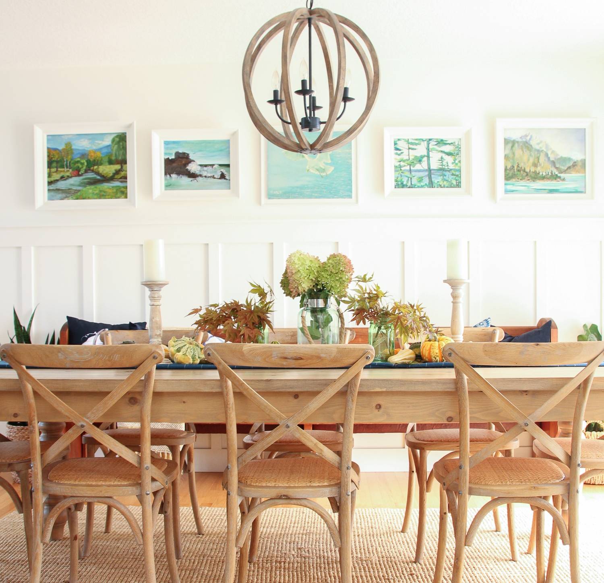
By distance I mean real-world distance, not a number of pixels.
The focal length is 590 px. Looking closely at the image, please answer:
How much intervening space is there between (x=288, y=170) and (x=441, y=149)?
1.02 meters

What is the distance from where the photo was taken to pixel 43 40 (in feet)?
11.8

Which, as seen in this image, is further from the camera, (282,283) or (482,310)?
(482,310)

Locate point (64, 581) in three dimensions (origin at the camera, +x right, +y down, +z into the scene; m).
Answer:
(-0.85, 1.03, 2.10)

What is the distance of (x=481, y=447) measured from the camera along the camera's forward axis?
225 cm

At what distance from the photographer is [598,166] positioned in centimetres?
390

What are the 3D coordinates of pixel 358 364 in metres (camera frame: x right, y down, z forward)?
(0.15, 0.19, 1.53)

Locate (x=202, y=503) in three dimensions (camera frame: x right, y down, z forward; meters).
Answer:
(-0.50, 1.06, 2.96)

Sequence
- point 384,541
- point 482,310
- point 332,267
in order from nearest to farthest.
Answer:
point 332,267, point 384,541, point 482,310

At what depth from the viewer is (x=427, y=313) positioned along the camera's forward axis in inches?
155

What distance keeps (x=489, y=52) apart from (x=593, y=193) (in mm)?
1144

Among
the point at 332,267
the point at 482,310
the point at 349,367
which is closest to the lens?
the point at 349,367

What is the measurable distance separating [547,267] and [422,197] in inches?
37.9

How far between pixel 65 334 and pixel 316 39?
245cm

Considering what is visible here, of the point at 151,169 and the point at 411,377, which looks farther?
the point at 151,169

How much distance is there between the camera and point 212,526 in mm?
2639

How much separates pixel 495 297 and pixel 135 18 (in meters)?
2.79

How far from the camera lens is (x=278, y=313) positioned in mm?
3951

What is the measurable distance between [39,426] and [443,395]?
1.60m

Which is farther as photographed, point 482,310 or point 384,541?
point 482,310

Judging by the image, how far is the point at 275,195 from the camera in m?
3.92

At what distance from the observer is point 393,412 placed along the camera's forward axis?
1682mm

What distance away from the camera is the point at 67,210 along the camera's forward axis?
3.97 m
